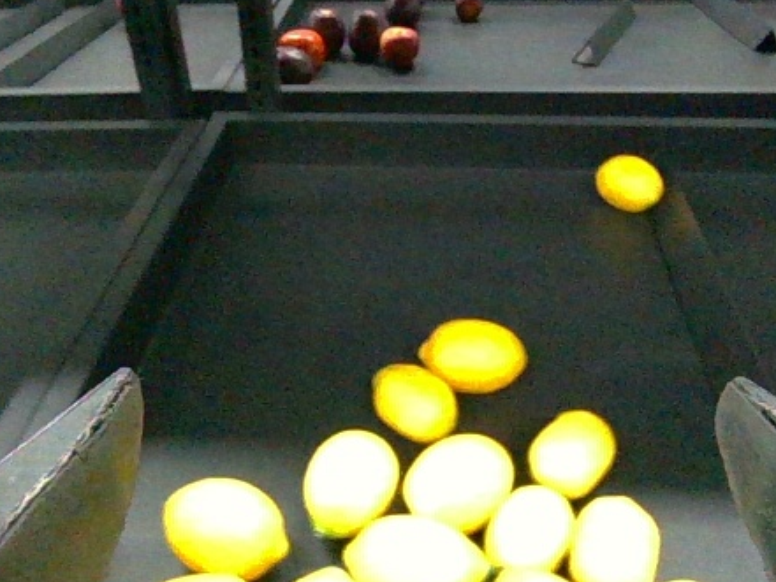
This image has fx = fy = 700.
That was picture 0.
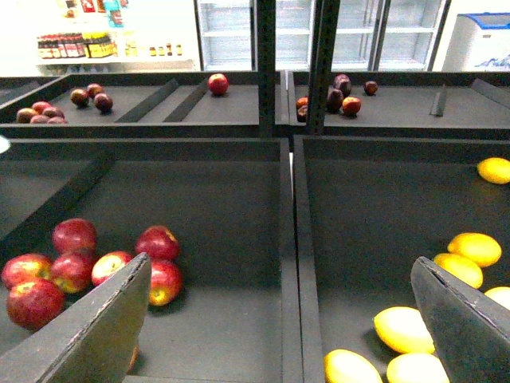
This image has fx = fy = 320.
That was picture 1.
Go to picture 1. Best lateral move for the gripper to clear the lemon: left.
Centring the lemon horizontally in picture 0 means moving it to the right.
